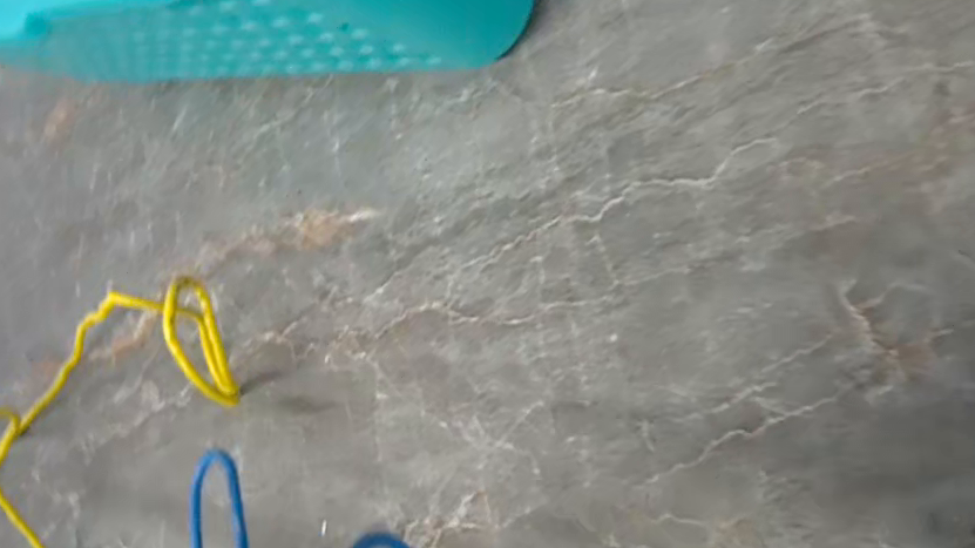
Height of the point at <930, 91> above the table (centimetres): 0.0
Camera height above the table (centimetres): 16.2
